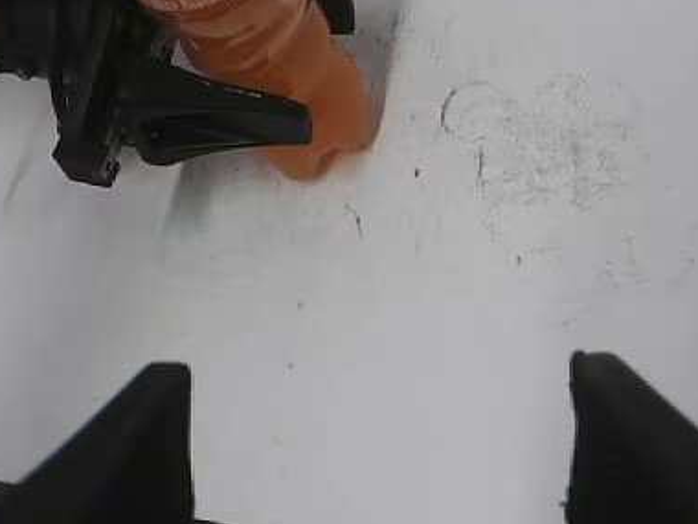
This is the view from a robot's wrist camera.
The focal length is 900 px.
Q1. Depth to the point at <568, 203>, please. Use inches. Leave out the unit.
A1. 14.5

Q2. Depth to the point at <452, 219>, please. Use inches. Leave out the unit.
A2. 15.0

Q3. Depth to the point at <441, 219>, please. Use inches. Leave out the unit.
A3. 15.1

Q4. Depth to the point at <665, 333>, please. Use inches. Leave out the unit.
A4. 13.3

